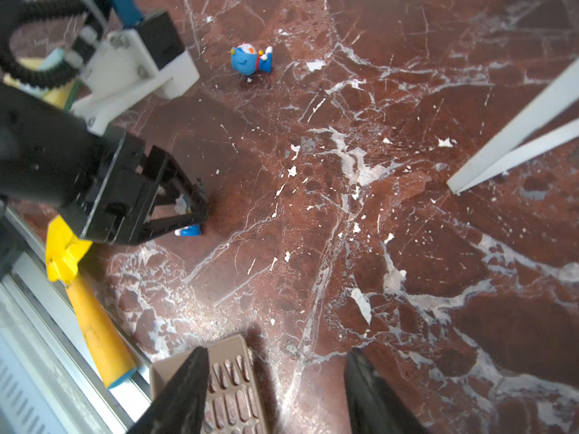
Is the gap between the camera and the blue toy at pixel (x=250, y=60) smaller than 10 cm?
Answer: Nope.
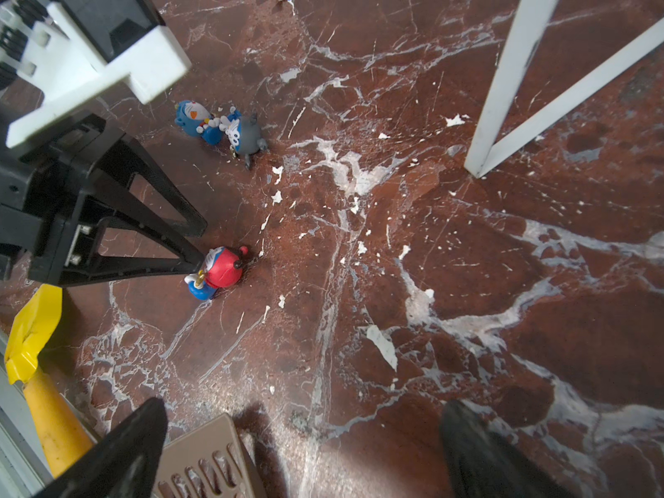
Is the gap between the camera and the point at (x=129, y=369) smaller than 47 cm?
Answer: Yep.
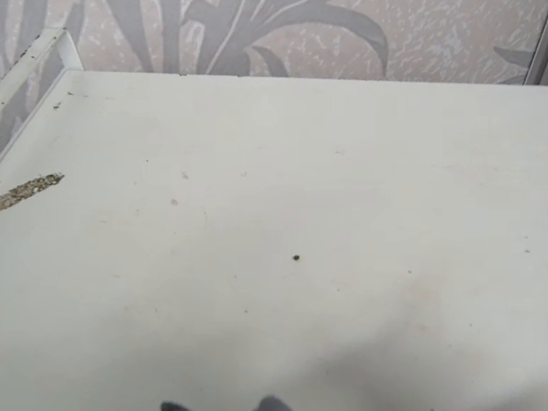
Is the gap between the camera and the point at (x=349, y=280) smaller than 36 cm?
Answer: Yep.
